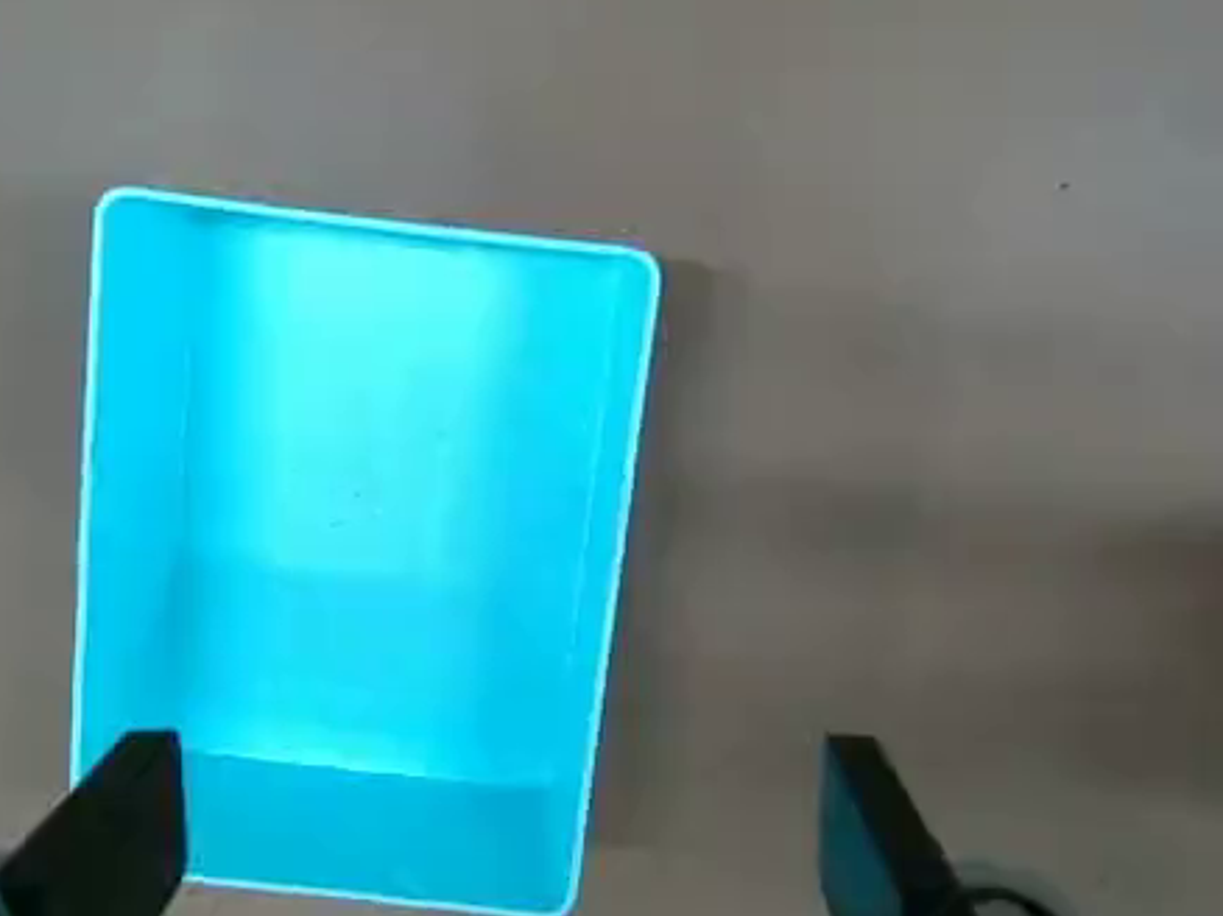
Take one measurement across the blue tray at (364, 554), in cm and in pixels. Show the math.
Actual size ≈ 33.1 cm
Edges: (304, 891), (382, 223)
Size in pixels = sqrt((382 - 304)^2 + (891 - 223)^2) = 673 px
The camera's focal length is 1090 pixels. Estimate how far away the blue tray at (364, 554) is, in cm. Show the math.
Distance = focal length * actual size / size in pixels = 1090 * 33.1 / 673 = 53.6 cm
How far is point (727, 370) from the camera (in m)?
0.571
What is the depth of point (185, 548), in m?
0.583
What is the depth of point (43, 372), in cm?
56.9
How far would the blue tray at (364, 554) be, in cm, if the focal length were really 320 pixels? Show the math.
Distance = focal length * actual size / size in pixels = 320 * 33.1 / 673 = 15.7 cm
